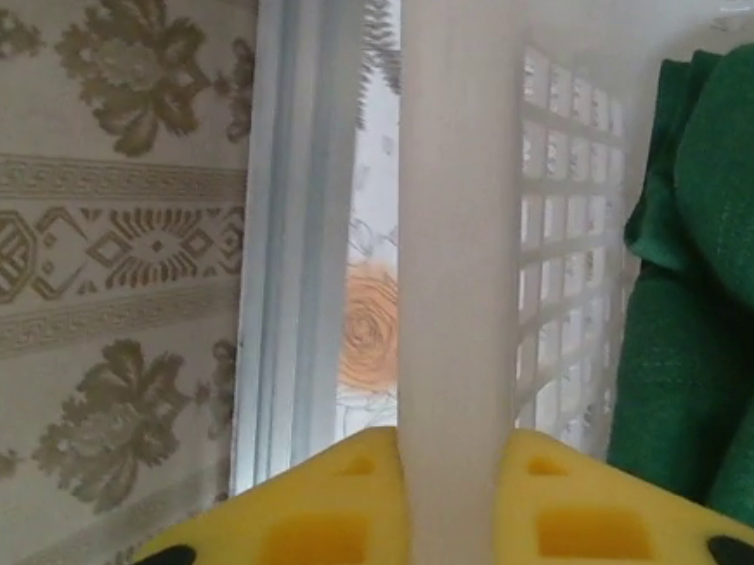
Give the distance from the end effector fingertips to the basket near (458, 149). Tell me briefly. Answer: Distance is 44 mm.
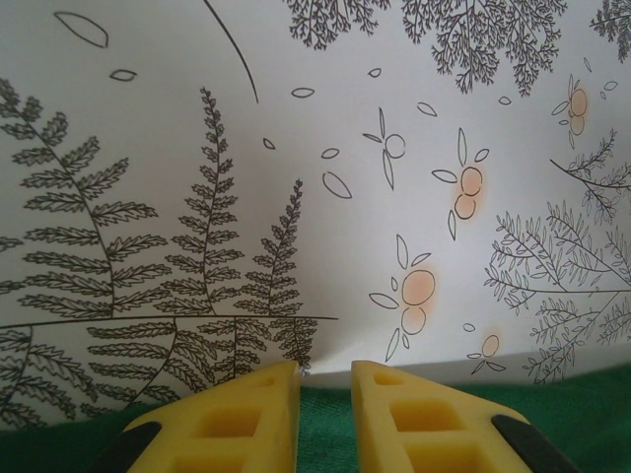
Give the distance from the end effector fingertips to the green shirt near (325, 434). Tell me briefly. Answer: Distance is 18 mm.
